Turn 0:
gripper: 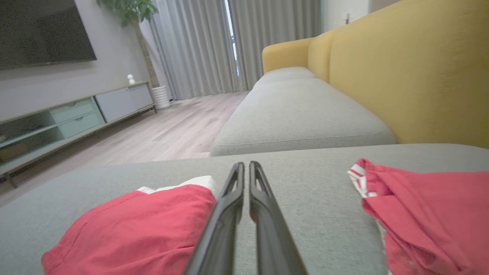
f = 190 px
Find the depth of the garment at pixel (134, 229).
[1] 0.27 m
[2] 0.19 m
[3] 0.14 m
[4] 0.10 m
[2]
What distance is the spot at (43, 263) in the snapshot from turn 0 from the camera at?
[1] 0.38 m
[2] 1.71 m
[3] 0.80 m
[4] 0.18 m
[4]
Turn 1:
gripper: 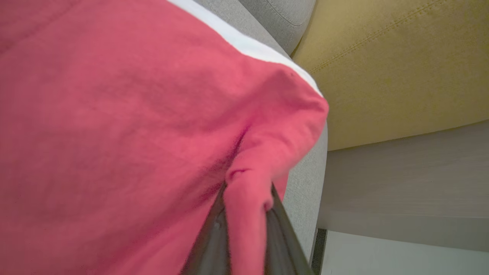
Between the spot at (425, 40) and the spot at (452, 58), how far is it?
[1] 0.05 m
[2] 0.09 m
[1]
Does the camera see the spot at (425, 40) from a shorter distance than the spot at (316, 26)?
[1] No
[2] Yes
[2]
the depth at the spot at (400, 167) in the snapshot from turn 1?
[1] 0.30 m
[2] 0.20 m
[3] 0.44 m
[3]
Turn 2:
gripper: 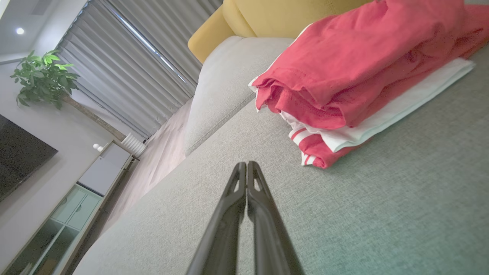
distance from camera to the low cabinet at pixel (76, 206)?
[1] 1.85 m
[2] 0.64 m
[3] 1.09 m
[1]
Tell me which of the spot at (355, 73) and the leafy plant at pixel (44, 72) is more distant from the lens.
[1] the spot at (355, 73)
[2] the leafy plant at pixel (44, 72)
[2]
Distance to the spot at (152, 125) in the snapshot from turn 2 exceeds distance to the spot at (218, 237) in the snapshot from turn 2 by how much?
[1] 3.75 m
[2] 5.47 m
[1]
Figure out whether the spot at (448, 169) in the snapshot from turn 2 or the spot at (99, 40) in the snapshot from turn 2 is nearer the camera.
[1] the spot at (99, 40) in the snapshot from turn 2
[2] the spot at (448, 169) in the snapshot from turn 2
[2]
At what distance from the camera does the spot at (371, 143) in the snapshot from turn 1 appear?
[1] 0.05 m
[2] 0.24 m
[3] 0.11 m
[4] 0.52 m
[4]
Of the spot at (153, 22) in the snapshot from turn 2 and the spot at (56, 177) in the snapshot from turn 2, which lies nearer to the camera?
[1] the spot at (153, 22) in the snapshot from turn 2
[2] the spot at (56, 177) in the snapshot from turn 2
[2]
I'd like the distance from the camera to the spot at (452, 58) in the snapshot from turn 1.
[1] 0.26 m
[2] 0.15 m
[1]
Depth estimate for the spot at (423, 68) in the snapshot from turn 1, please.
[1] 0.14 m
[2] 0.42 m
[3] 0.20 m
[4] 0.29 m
[4]
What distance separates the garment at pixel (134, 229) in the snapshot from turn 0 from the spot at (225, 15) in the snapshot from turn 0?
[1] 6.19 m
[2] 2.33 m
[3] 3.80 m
[3]
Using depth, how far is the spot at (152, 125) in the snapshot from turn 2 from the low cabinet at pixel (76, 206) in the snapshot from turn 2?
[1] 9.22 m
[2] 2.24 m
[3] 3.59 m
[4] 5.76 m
[2]
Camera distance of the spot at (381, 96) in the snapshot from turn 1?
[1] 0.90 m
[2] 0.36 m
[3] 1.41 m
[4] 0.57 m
[2]
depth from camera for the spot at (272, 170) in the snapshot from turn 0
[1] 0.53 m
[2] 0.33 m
[2]
